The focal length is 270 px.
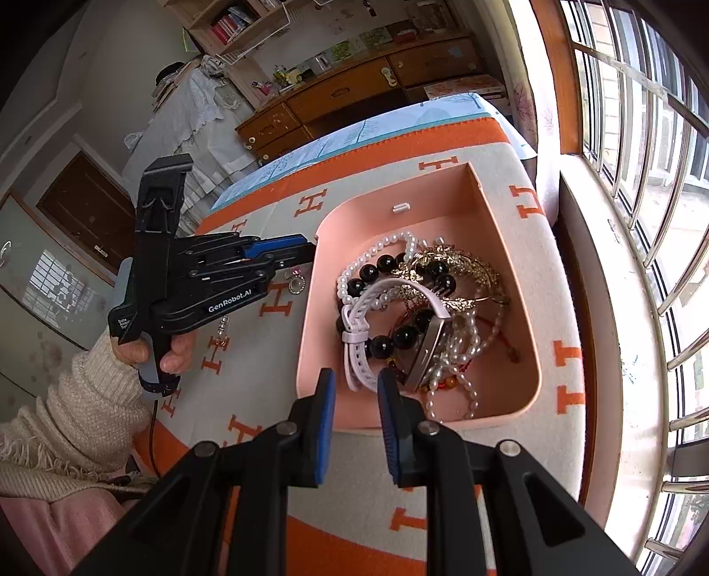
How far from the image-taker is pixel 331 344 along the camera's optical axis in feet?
0.615

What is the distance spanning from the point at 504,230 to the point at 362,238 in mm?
126

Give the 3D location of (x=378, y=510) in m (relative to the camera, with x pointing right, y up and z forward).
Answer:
(0.014, -0.127, 0.132)

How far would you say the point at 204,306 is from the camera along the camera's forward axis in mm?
150

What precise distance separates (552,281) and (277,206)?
1.252 feet

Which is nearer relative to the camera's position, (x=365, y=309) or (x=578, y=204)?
(x=365, y=309)

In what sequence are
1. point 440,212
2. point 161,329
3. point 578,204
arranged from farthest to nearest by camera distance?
point 578,204
point 440,212
point 161,329

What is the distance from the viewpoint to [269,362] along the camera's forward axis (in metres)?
0.236

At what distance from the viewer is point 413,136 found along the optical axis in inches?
12.62

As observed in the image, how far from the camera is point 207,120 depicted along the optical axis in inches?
41.18

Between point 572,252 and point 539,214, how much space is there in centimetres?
72.0

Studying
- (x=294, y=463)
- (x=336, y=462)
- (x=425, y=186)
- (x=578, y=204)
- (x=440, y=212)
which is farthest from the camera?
(x=578, y=204)

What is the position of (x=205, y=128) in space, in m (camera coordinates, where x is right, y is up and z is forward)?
(-0.803, 0.948, 1.058)

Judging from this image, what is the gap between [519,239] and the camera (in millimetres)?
175

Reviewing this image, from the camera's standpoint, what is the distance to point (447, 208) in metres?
0.211

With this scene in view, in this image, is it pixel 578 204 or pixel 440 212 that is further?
pixel 578 204

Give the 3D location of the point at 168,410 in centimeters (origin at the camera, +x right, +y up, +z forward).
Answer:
(-25.7, -14.4, 28.6)

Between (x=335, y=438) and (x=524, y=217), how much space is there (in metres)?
0.222

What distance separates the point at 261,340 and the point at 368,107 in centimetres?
115.5

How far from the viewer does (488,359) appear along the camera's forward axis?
0.479 feet

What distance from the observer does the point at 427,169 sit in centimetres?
26.8

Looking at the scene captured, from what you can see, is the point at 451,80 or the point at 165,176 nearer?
the point at 165,176

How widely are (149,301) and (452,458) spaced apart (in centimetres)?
17.8
